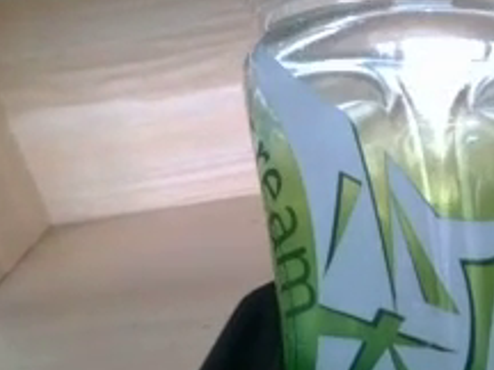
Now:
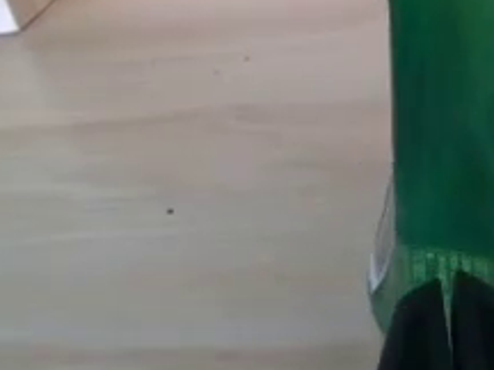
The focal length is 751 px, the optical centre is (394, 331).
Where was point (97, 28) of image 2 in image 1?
[60, 291]
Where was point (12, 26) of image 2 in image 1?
out of view
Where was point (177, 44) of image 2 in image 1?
[137, 309]
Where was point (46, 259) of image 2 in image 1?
out of view
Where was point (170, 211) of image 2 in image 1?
out of view
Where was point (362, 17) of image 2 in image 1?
hidden
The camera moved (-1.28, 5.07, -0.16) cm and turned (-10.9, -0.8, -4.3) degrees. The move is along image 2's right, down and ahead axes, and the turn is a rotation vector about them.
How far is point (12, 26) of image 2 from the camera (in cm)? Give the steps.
Match in image 1: out of view, so can't triangulate
Depth by eye ≈ 41.3 cm
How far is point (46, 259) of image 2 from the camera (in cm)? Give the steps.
Match in image 1: out of view, so can't triangulate
Depth by eye ≈ 24.4 cm
